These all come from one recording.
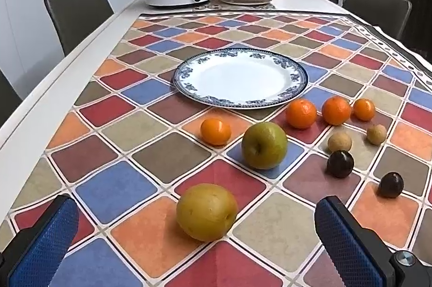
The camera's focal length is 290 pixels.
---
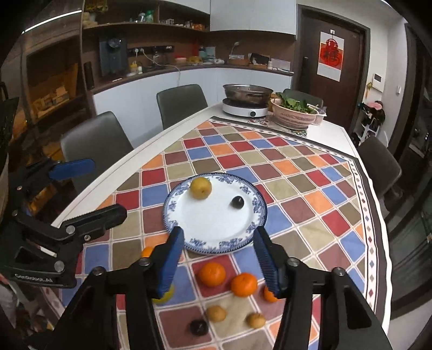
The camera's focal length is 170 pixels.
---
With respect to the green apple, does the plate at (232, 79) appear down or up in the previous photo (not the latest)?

Up.

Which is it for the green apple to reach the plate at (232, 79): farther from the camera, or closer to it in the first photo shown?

Farther.

